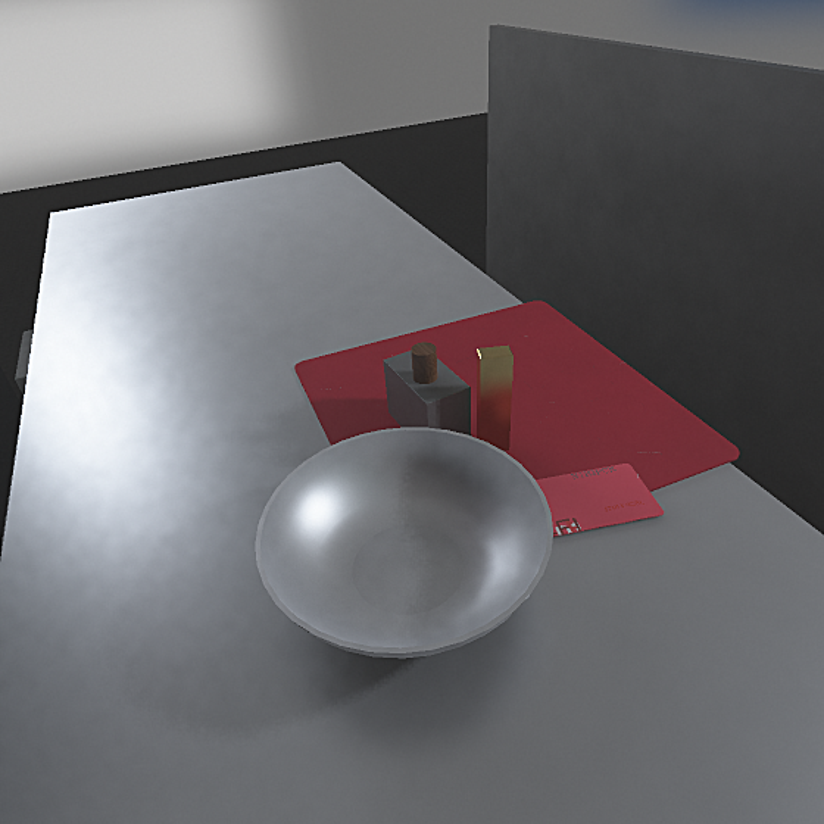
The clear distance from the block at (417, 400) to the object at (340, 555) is 2.0cm.
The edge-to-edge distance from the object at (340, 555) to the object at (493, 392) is 3.6cm.
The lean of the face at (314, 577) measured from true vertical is 54 degrees.
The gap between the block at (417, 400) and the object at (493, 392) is 0.4cm.
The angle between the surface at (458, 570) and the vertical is 89 degrees.
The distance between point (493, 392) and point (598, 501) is 10.6cm.
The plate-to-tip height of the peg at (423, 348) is 2.6cm.
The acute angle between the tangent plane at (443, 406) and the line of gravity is 1 degree.
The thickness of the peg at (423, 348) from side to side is 1.9cm.
